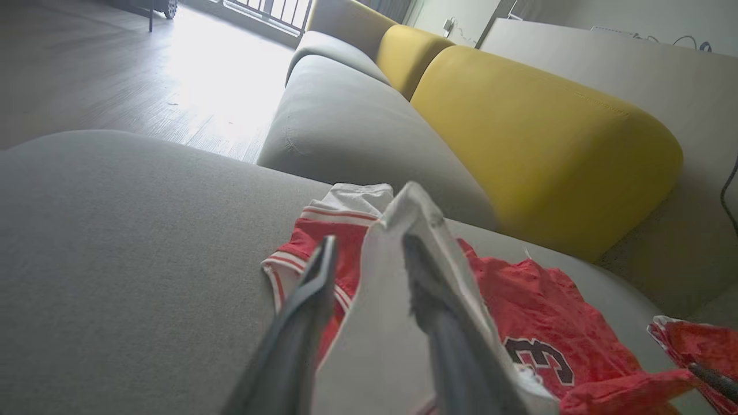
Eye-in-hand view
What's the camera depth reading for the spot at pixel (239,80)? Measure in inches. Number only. 65.7
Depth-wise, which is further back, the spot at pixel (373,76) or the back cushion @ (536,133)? spot at pixel (373,76)
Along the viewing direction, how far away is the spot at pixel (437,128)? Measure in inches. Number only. 46.2
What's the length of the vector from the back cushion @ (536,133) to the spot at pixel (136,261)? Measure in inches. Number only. 32.6
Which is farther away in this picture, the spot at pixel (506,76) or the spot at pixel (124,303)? spot at pixel (506,76)
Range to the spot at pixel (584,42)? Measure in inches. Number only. 39.9
